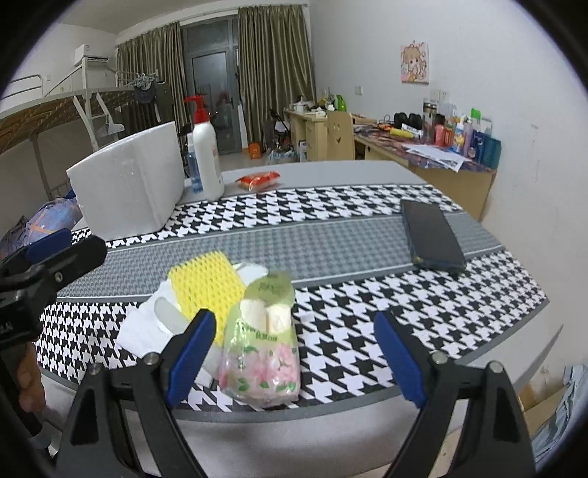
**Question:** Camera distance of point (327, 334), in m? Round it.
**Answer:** About 0.18 m from the camera.

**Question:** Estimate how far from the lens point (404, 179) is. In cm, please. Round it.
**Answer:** Roughly 45 cm from the viewpoint.

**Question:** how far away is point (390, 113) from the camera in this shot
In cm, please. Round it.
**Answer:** The depth is 140 cm.

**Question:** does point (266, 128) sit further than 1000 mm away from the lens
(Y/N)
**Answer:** Y

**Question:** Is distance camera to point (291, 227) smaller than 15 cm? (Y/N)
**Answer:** N

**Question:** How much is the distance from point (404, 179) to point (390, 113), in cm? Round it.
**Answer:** approx 139 cm

